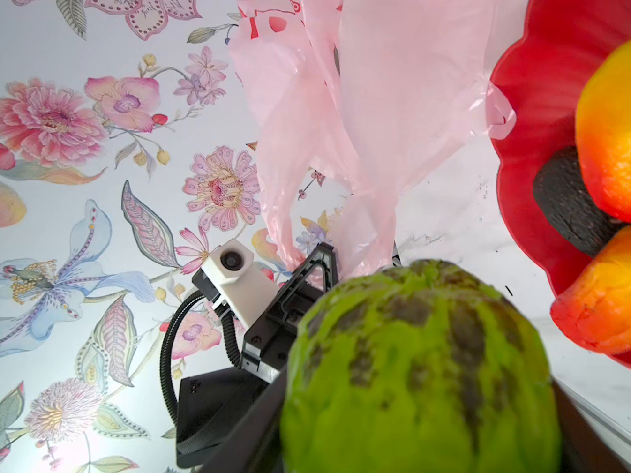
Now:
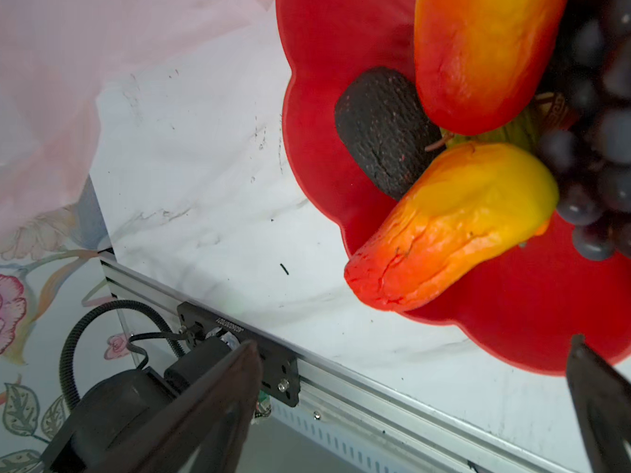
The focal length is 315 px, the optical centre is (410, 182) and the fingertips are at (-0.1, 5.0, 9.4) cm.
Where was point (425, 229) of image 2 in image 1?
[604, 295]
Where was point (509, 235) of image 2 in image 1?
out of view
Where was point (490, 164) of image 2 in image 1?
out of view
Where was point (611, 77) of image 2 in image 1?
out of view
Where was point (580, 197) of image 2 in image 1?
out of view
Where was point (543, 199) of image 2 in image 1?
out of view
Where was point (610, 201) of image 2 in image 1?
out of view
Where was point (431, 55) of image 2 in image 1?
[591, 174]
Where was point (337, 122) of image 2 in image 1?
[535, 195]
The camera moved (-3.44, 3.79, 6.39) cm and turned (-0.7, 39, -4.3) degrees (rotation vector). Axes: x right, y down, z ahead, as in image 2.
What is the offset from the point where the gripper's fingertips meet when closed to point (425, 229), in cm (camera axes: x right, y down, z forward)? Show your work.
Match in image 1: (604, 295)
Lens distortion: small
With the camera's turn undone = (604, 295) rotated by (0.7, -39, 4.3) degrees = (362, 280)
Disparity in x = 362 - 425 = -63 px
Pixels from centre = 362 - 410 = -48 px
Depth = (focal length * move right - pixels from centre * move ahead) / disparity = (315 * (-3.44) - (-48) * 6.39) / (-63) = (-1083.6 - (-306.72)) / (-63) = -776.88 / (-63) = 12.3 cm
Right of the camera = (x - centre x) * depth / focal length = (425 - 410) * 12.3 / 315 = 0.6 cm
Down from the camera = (y - centre y) * depth / focal length = (229 - 182) * 12.3 / 315 = 1.8 cm
From the fingertips = (right, down, depth) - fingertips = (0.6, 1.8, 12.3) - (-0.1, 5.0, 9.4) = (0.7, -3.2, 2.9) cm
Between the fingers? no
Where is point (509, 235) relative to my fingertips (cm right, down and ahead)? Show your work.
Match in image 1: out of view, so can't triangulate
Depth: about 11.4 cm
Right of the camera = (x - centre x) * depth / focal length = (509 - 410) * 11.4 / 315 = 3.6 cm
Down from the camera = (y - centre y) * depth / focal length = (235 - 182) * 11.4 / 315 = 1.9 cm
From the fingertips = (right, down, depth) - fingertips = (3.6, 1.9, 11.4) - (-0.1, 5.0, 9.4) = (3.7, -3.1, 2.0) cm
Between the fingers? no
